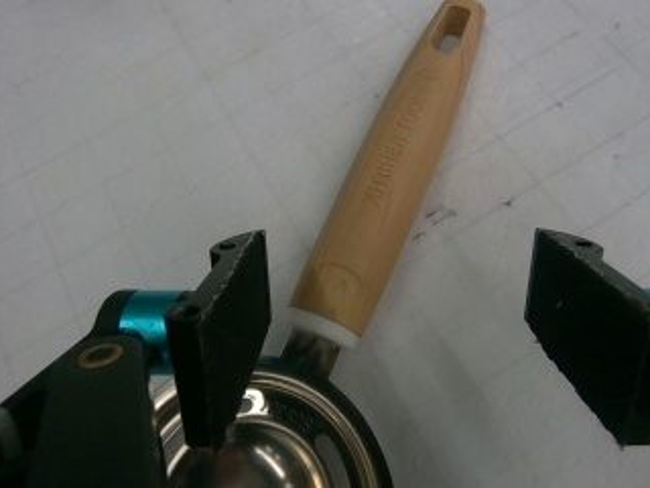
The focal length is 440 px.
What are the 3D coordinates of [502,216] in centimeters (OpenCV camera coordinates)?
(5.4, -0.8, 13.0)

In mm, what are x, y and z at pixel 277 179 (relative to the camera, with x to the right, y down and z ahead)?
(-15, -21, 145)

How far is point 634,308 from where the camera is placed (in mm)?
59

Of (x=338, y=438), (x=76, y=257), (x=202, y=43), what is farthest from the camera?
(x=202, y=43)

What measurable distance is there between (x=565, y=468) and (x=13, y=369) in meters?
0.157

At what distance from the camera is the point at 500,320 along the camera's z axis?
120 mm

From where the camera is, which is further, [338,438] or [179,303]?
[338,438]

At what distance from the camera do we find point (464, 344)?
4.70 inches

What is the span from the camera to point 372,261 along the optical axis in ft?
0.372

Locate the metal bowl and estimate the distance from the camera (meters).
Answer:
[271, 436], 0.102 meters

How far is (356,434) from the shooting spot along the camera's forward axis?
0.318 feet

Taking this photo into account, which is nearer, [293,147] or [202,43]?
[293,147]

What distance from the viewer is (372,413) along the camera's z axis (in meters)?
0.118

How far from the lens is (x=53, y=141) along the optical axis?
0.534 feet

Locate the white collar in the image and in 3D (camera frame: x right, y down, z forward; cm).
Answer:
(323,332), at (0.0, 2.2, 10.9)

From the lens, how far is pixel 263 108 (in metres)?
0.155

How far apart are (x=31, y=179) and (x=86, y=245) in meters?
0.035

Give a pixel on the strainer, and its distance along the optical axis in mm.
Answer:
(370, 245), 114 mm

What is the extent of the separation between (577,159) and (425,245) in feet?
0.182

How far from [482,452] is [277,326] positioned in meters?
0.064
